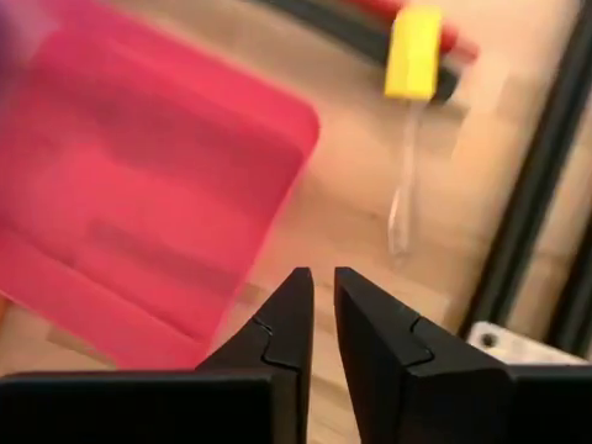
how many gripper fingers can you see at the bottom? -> two
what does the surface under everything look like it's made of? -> light wood
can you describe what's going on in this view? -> a black gripper is pointing down at a light wooden surface. there's a pinkish-red tray on the left and a utensil with a yellow head and a clear-looking handle near the top. some long black bars run down the right side, and there's something red and black at the top edge.
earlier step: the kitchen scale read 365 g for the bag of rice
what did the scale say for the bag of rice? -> 365 g
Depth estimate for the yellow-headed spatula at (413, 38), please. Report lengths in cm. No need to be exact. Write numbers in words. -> Twenty-seven centimetres.
